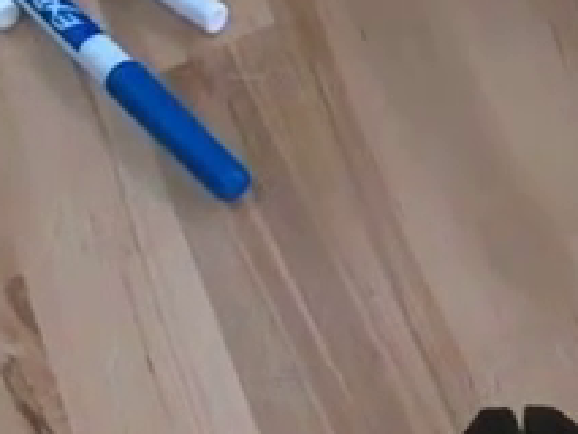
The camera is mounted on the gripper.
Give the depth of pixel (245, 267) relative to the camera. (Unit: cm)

about 23.1 centimeters

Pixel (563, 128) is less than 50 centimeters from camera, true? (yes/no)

yes

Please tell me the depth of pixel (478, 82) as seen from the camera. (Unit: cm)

about 23.0 centimeters

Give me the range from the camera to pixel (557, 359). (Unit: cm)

about 20.4 centimeters

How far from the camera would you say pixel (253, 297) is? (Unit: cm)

about 22.8 centimeters

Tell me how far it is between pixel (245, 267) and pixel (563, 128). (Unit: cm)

about 8.9 centimeters

